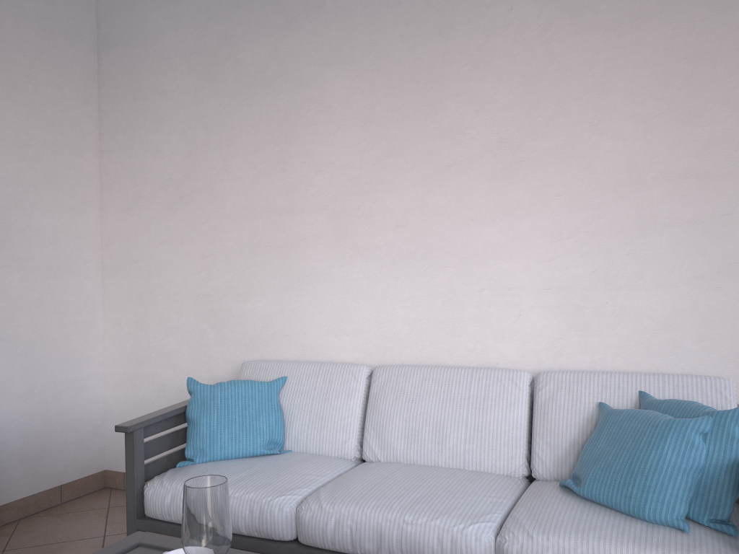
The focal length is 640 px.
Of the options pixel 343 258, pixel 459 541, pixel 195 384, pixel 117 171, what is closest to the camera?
pixel 459 541

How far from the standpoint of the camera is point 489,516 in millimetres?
1935

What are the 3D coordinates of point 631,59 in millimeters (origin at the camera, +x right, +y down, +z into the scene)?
(988, -822, 2418)

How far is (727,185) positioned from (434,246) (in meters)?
1.12

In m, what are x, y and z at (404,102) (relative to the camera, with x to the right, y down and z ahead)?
(0.15, -0.77, 2.81)

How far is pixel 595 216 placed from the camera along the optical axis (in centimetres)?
247

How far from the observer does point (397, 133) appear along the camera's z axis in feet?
9.27

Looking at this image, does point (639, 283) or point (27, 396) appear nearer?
point (639, 283)

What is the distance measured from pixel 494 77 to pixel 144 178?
194 cm

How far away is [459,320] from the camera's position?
2705 millimetres

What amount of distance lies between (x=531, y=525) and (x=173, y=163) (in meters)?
2.51

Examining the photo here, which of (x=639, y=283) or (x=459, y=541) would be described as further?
(x=639, y=283)

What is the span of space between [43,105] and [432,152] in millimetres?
2047

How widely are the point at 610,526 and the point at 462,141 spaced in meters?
1.59

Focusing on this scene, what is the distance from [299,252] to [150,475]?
3.83 feet

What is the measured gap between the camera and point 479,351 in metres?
2.67

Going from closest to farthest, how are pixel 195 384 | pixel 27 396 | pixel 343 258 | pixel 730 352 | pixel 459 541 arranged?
1. pixel 459 541
2. pixel 730 352
3. pixel 195 384
4. pixel 343 258
5. pixel 27 396

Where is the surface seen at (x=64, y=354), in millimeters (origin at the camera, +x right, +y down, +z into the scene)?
(-1601, 407, 3360)

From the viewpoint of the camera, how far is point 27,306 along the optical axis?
3.17m

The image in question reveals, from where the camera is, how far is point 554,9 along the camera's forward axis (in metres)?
2.54

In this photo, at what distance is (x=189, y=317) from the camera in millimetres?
3325

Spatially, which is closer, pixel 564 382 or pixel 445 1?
pixel 564 382

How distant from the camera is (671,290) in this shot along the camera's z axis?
7.74ft
